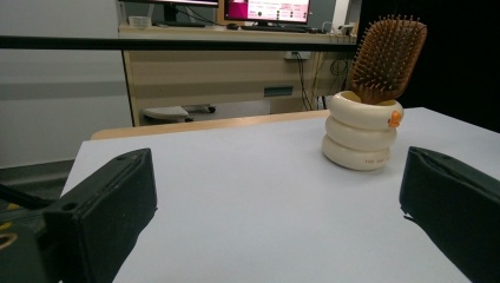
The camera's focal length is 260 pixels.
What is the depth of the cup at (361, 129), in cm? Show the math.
Physical span ≈ 9.5 cm
Opposite edges: (353, 169), (367, 104)
Apparent span = √((367 - 353)² + (169 - 104)²) = 66 px
Depth = focal length × physical span / apparent span = 260 × 9.5 / 66 = 37.4 cm
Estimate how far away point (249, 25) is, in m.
1.772
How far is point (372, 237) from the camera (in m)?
0.261
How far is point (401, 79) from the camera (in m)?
0.365
